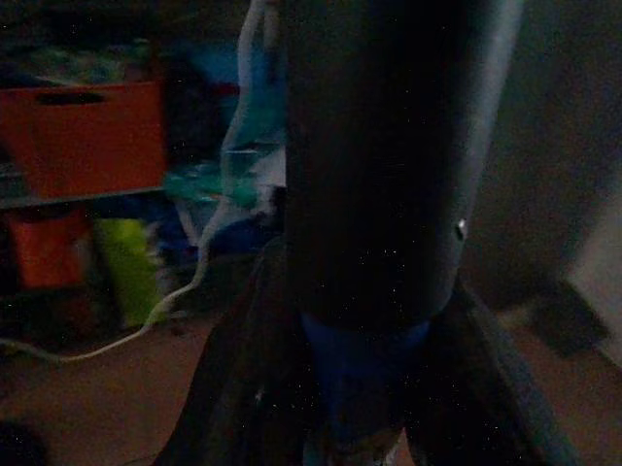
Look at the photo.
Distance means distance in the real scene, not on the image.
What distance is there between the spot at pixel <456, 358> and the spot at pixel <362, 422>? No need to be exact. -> 2 centimeters.
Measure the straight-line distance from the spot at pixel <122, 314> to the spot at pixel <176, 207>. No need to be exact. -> 32 centimeters.
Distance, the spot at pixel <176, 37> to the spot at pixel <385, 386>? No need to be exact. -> 98 centimeters.
